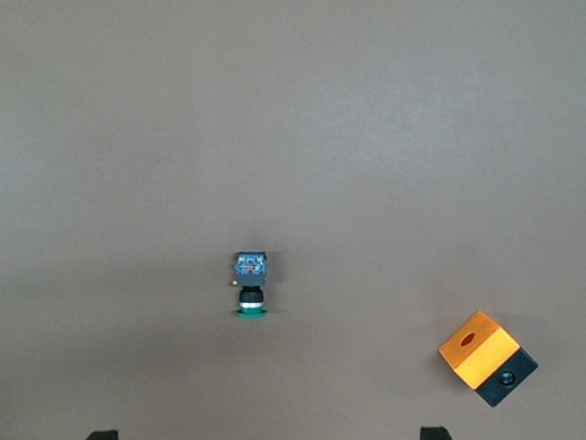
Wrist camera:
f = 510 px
[INFO] further back: the orange cube at (486, 357) or pixel (440, 401): Pixel (440, 401)
[INFO] pixel (580, 59) z distance from camera: 592 millimeters
[INFO] pixel (120, 145) distance to camera: 623 millimeters
[INFO] pixel (535, 17) camera depth: 590 millimeters
[INFO] depth to pixel (464, 133): 606 millimeters
